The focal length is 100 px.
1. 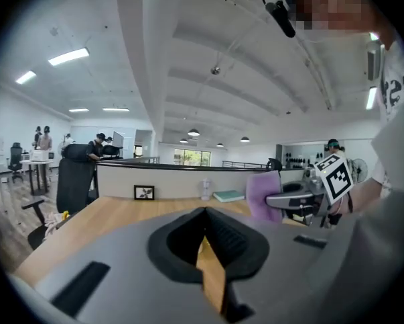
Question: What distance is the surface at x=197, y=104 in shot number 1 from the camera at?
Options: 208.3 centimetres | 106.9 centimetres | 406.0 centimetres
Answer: 406.0 centimetres

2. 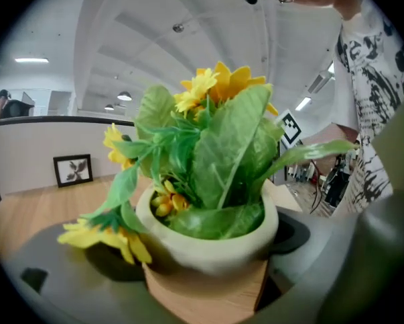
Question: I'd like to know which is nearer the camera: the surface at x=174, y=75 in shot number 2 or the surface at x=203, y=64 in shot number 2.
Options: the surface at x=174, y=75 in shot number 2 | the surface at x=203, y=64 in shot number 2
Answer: the surface at x=203, y=64 in shot number 2

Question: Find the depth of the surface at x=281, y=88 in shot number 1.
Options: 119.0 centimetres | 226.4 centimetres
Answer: 226.4 centimetres

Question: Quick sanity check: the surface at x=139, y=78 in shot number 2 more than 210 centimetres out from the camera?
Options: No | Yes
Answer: Yes

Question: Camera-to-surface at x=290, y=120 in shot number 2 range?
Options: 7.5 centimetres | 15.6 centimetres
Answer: 15.6 centimetres

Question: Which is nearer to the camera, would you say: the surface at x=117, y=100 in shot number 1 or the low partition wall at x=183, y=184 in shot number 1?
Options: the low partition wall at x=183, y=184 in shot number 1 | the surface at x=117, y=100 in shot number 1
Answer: the low partition wall at x=183, y=184 in shot number 1

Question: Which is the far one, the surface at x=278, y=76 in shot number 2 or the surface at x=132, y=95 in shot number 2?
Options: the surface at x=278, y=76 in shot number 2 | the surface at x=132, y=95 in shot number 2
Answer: the surface at x=132, y=95 in shot number 2

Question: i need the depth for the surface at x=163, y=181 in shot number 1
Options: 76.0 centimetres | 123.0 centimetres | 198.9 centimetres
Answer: 76.0 centimetres

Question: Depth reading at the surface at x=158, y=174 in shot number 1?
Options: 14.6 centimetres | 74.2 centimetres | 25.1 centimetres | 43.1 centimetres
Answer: 74.2 centimetres

